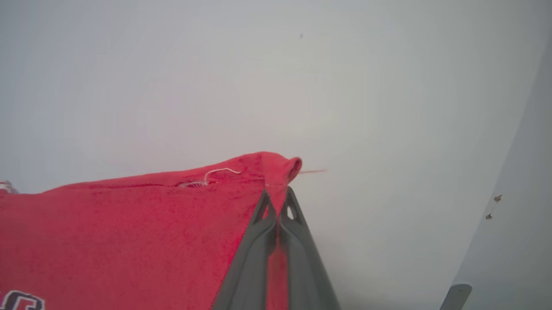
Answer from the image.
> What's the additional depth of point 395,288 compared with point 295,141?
My estimate is 8.7 centimetres.
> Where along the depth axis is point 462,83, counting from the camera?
It's 20.0 centimetres away.
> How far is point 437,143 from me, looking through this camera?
I'd say 22.6 centimetres.
